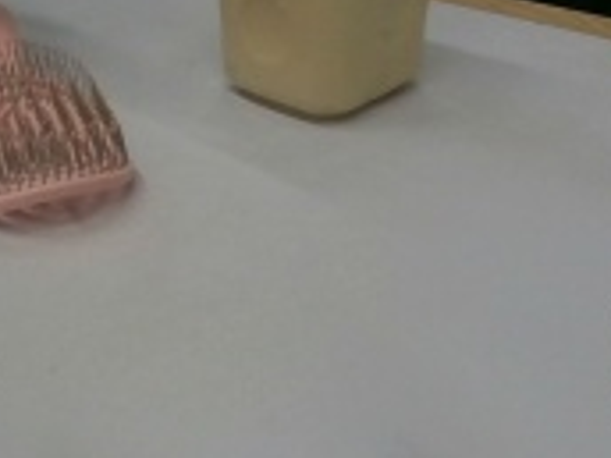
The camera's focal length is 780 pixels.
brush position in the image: (x=26, y=133)
